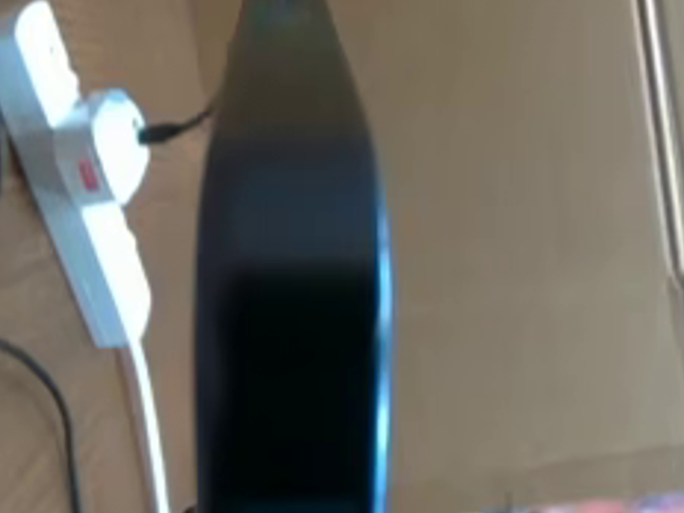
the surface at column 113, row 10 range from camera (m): 0.695
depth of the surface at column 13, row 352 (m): 0.443
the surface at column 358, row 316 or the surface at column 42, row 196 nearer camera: surface at column 358, row 316
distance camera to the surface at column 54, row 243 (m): 0.530
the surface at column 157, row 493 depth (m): 0.627
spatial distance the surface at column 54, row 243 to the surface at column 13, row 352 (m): 0.102
